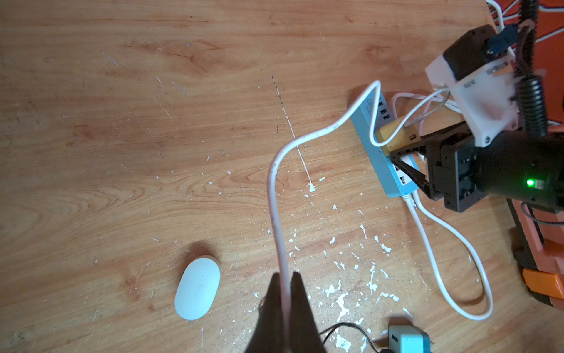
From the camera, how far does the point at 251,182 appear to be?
0.28 meters

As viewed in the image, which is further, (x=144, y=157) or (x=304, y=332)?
(x=144, y=157)

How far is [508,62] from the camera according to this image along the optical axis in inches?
7.04

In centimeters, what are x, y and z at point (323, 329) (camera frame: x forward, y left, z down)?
(26.2, -5.1, 19.7)

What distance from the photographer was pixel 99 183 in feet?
0.77

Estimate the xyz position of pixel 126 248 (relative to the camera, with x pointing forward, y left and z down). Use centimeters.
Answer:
(23.0, 18.5, 8.5)

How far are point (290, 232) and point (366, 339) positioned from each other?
0.17 meters

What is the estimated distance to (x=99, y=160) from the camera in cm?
24.0

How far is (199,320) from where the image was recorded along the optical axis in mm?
234

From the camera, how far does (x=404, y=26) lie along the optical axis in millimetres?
403

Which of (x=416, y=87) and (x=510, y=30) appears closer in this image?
(x=510, y=30)

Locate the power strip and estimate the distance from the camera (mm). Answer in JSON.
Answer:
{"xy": [381, 166], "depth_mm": 309}

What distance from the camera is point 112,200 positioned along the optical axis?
0.24m

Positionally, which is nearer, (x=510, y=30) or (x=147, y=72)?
(x=510, y=30)

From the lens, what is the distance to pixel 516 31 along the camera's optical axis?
0.17 metres

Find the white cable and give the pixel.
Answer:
[272,189]

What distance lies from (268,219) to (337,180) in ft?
0.39

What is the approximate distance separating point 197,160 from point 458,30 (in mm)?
601

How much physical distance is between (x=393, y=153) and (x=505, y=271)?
0.31 m
